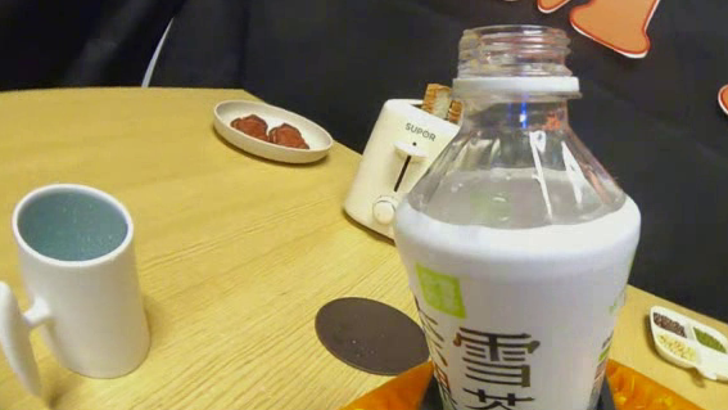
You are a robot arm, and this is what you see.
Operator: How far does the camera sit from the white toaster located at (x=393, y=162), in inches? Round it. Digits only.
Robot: 16
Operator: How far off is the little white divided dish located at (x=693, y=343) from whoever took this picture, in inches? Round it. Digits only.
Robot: 14
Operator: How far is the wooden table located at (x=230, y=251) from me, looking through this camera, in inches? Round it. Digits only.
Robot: 14
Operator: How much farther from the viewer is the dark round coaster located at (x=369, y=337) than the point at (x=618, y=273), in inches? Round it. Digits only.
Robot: 8
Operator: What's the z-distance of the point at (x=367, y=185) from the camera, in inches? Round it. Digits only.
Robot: 17
